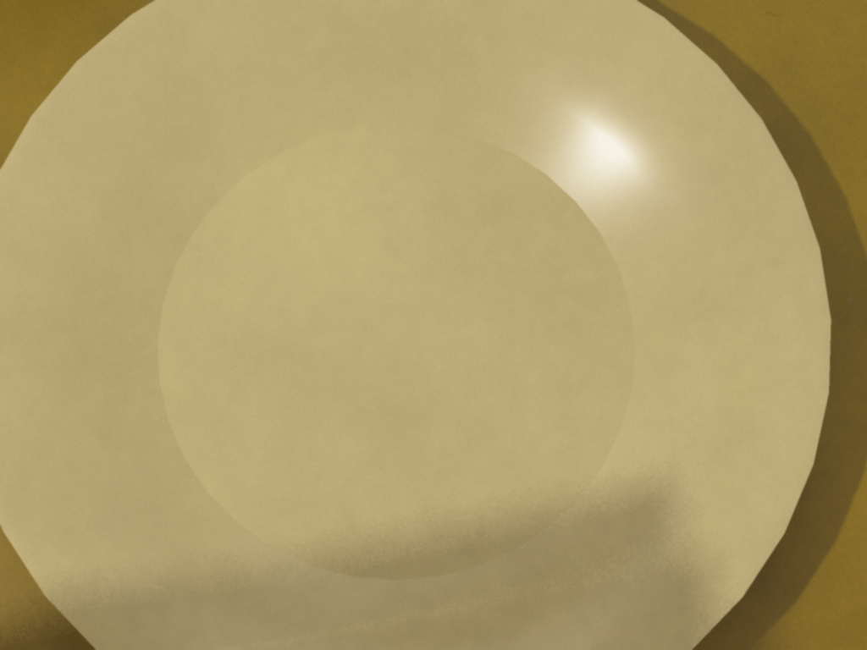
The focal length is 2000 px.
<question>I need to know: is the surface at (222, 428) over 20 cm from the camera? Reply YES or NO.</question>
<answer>YES</answer>
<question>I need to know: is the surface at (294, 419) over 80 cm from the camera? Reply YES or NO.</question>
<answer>NO</answer>
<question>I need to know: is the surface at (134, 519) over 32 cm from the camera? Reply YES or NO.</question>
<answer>YES</answer>
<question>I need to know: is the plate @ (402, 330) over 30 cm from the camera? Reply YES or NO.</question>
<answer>YES</answer>
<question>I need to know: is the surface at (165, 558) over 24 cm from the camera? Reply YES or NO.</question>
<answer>YES</answer>
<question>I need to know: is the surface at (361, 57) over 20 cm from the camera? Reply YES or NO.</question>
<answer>YES</answer>
